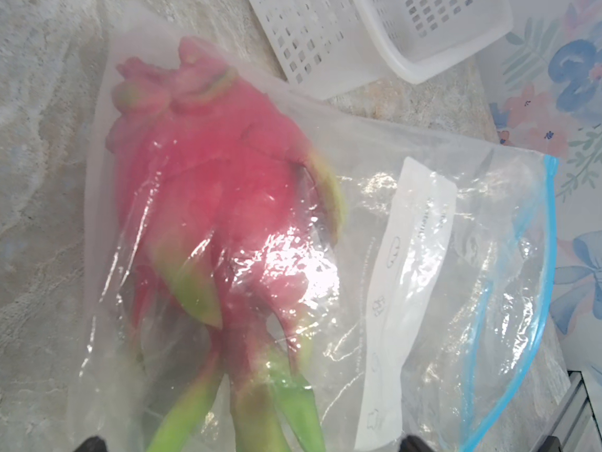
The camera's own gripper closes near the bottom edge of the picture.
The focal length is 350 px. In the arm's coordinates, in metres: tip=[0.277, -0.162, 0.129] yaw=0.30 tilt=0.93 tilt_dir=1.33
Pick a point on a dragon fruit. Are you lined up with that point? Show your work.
Dragon fruit: at (226, 179)
Where the gripper would land if lowered straight down: (131, 407)
Error right in the image ≈ 0.001 m
Error up in the image ≈ 0.084 m
Image right, in the arm's axes = (cos(yaw), sin(yaw)) = (cos(0.30), sin(0.30)) = (0.955, 0.296)
Image up, in the arm's axes = (-sin(yaw), cos(yaw)) = (-0.296, 0.955)
Move = error right · image right + error up · image up = 0.001 · (0.955, 0.296) + 0.084 · (-0.296, 0.955) = (-0.024, 0.081) m
Target = tip + move = (0.277, -0.162) + (-0.024, 0.081) = (0.253, -0.081) m
Distance to move = √((-0.024)² + 0.081²) = 0.084 m
Lined up (within 0.02 m)? 0.084 ≥ 0.02, so no
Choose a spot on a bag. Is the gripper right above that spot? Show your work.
Bag: at (320, 255)
Where the gripper would land if lowered straight down: (131, 407)
Error right in the image ≈ 0.047 m
Error up in the image ≈ 0.062 m
Image right, in the arm's axes = (cos(yaw), sin(yaw)) = (cos(0.30), sin(0.30)) = (0.955, 0.296)
Image up, in the arm's axes = (-sin(yaw), cos(yaw)) = (-0.296, 0.955)
Move = error right · image right + error up · image up = 0.047 · (0.955, 0.296) + 0.062 · (-0.296, 0.955) = (0.027, 0.073) m
Target = tip + move = (0.277, -0.162) + (0.027, 0.073) = (0.304, -0.089) m
Distance to move = √(0.027² + 0.073²) = 0.078 m
Lined up (within 0.02 m)? 0.078 ≥ 0.02, so no
